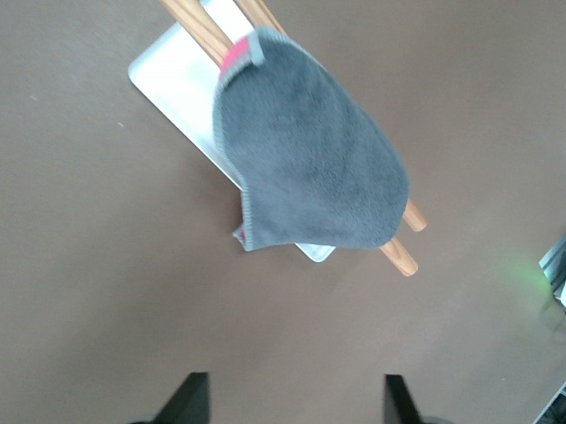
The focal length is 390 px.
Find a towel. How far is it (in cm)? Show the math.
Location: (323, 179)
Edge pixels: (308, 53), (313, 243)
Size in pixels = √((313 − 308)² + (243 − 53)²) = 190 px
Physical size ≈ 12.8 cm
Distance from the camera = focal length × physical size ÷ size in pixels = 390 × 12.8 ÷ 190 = 26.3 cm
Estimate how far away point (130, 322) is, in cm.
33.9
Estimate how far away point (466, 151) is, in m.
0.459
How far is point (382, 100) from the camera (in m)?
0.396
